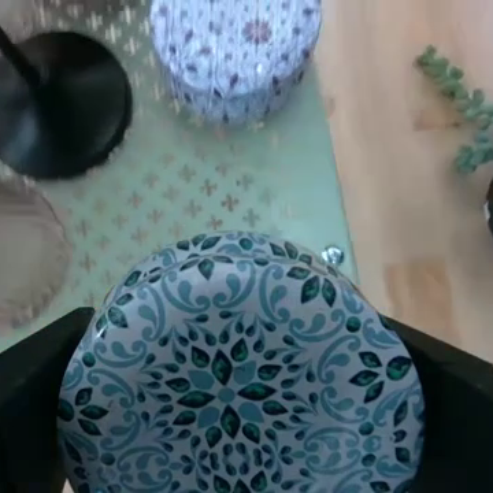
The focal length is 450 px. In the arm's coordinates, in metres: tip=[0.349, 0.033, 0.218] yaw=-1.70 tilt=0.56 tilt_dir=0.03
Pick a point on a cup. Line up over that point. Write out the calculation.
Cup: at (237, 370)
Going straight down, the gripper lands at: (226, 328)
Error right in the picture: about 0.002 m
Error up in the picture: about -0.007 m
Picture right, in the arm's axes = (cos(yaw), sin(yaw)) = (cos(-1.70), sin(-1.70)) = (-0.129, -0.992)
Picture up, in the arm's axes = (-sin(yaw), cos(yaw)) = (0.992, -0.129)
Move = error right * picture right + error up * picture up = 0.002 * (-0.129, -0.992) + (-0.007) * (0.992, -0.129) = (-0.007, -0.001) m
New position = tip + move = (0.349, 0.033) + (-0.007, -0.001) = (0.342, 0.032) m
Length of the move = sqrt((-0.007)^2 + (-0.001)^2) = 0.007 m
Lined up before moving (within 0.02 m)? 0.007 < 0.02, so yes
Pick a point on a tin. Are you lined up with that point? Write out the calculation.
Tin: at (234, 48)
Going straight down, the gripper lands at: (226, 328)
Error right in the picture: about 0.004 m
Error up in the picture: about 0.098 m
Picture right, in the arm's axes = (cos(yaw), sin(yaw)) = (cos(-1.70), sin(-1.70)) = (-0.129, -0.992)
Picture up, in the arm's axes = (-sin(yaw), cos(yaw)) = (0.992, -0.129)
Move = error right * picture right + error up * picture up = 0.004 * (-0.129, -0.992) + 0.098 * (0.992, -0.129) = (0.097, -0.017) m
New position = tip + move = (0.349, 0.033) + (0.097, -0.017) = (0.446, 0.016) m
Length of the move = sqrt(0.097^2 + (-0.017)^2) = 0.098 m
Lined up (within 0.02 m)? 0.098 >= 0.02, so no
